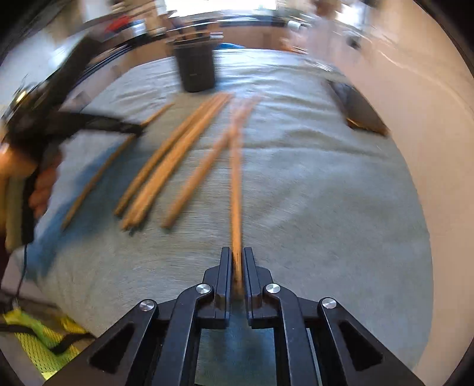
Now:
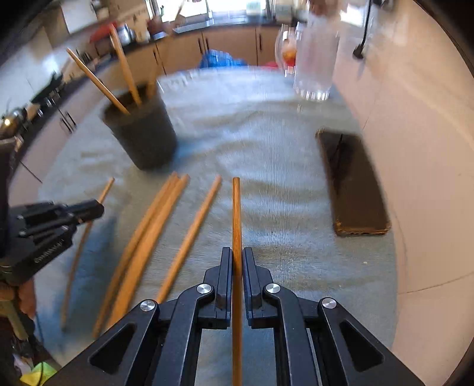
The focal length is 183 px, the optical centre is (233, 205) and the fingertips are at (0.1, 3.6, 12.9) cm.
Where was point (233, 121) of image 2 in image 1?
[262, 72]
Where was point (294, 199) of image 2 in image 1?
[315, 106]
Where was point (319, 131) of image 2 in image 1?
[328, 80]
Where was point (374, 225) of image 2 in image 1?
[377, 125]
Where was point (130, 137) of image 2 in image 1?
[186, 59]
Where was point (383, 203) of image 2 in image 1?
[380, 119]
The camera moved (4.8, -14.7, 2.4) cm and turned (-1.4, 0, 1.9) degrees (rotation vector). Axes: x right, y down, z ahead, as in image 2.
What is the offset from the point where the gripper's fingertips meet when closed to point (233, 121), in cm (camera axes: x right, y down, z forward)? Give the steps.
Same point in image 1: (262, 72)
Lens distortion: too large to triangulate
Depth ≈ 26.3 cm
Right of the camera ≈ 0.0 cm
Down from the camera ≈ -13.0 cm
From the fingertips = (right, down, depth) - fingertips = (0.0, -13.0, 26.3) - (0.1, 3.6, 12.9) = (-0.1, -16.6, 13.4) cm
Between the fingers? no
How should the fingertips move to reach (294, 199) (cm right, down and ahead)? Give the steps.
Same point in image 1: (315, 106)
Lens distortion: too large to triangulate
Depth ≈ 19.4 cm
Right of the camera ≈ 6.8 cm
Down from the camera ≈ -0.7 cm
From the fingertips = (right, down, depth) - fingertips = (6.8, -0.7, 19.4) - (0.1, 3.6, 12.9) = (6.7, -4.3, 6.5) cm
Between the fingers? no
